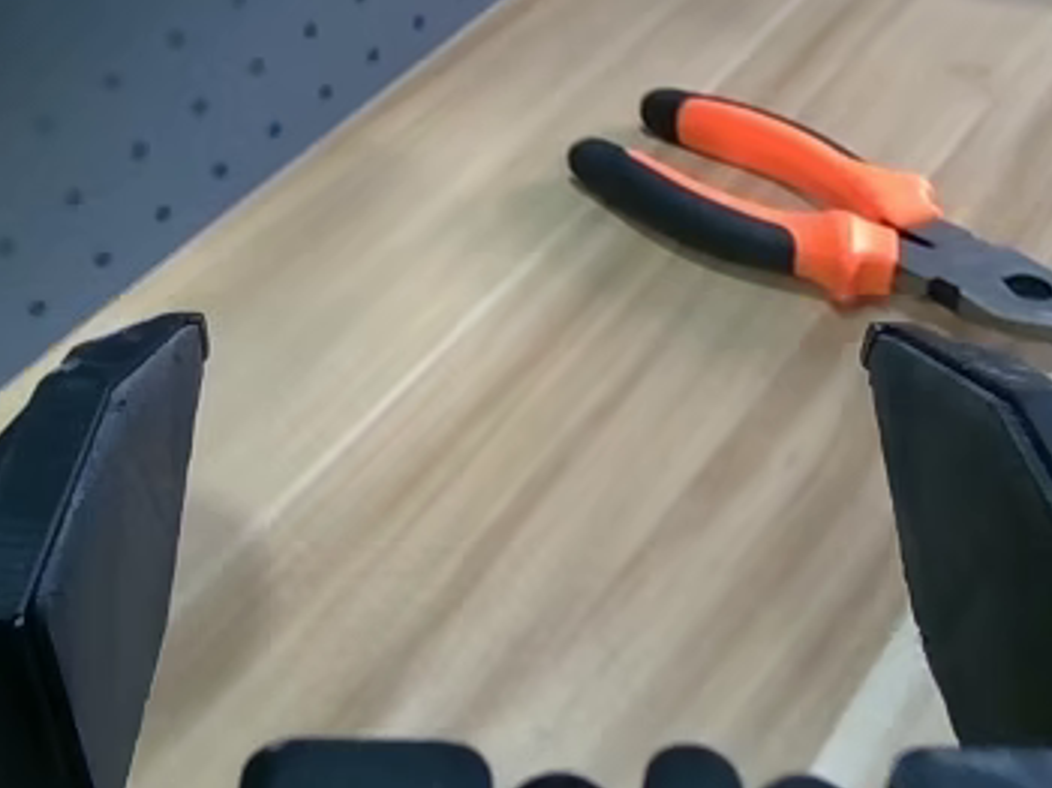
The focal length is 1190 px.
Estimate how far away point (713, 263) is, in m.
0.337
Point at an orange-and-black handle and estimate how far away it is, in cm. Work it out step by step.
Pixel: (746, 136)
Opposite edges: (644, 96), (942, 217)
Size in pixels = √((942 − 644)² + (217 − 96)²) = 322 px
Physical size ≈ 9.9 cm
Distance from the camera = focal length × physical size ÷ size in pixels = 1190 × 9.9 ÷ 322 = 36.6 cm
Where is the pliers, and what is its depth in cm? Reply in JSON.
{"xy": [882, 242], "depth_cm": 31.5}
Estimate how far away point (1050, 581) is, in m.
0.088
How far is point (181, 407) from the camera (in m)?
0.118
